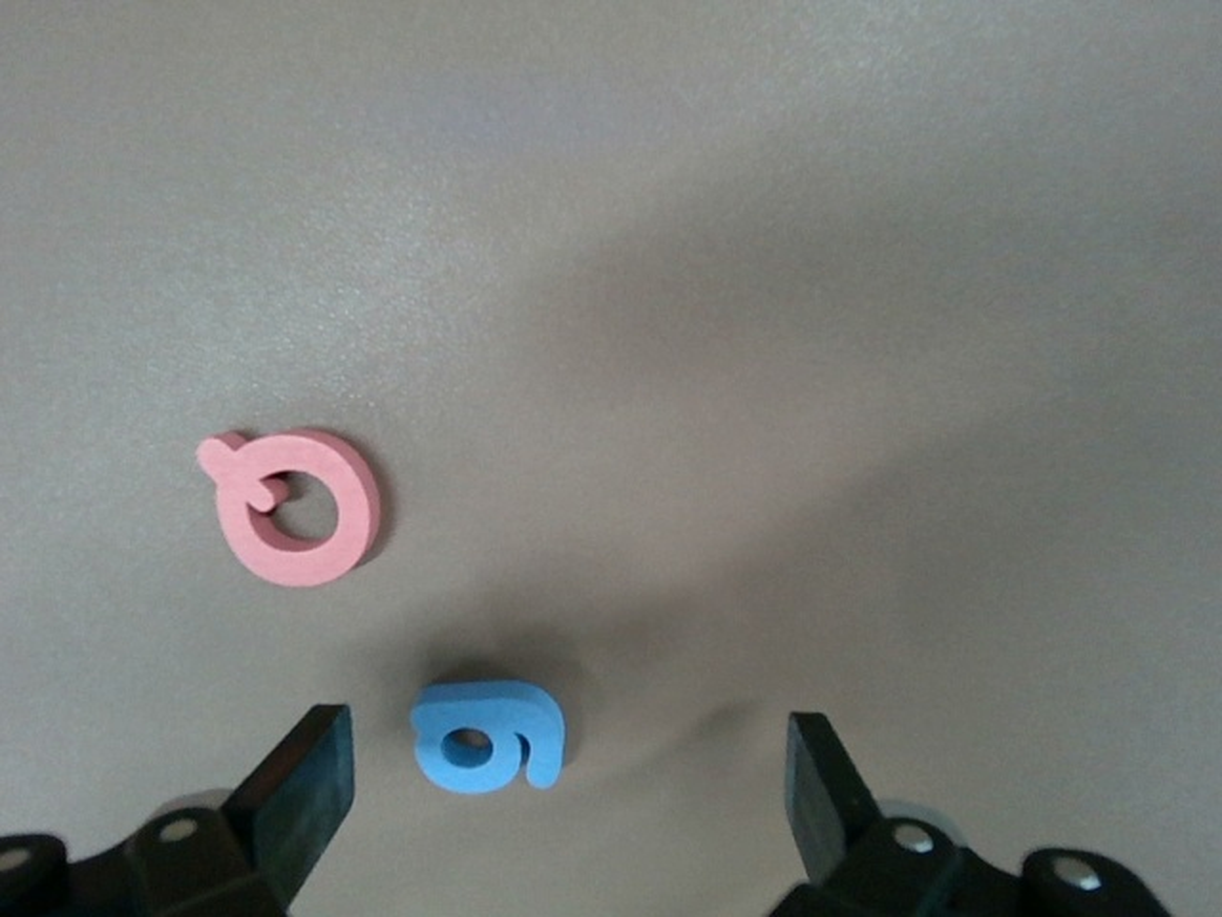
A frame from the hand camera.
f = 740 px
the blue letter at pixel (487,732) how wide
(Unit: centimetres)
3.4 centimeters
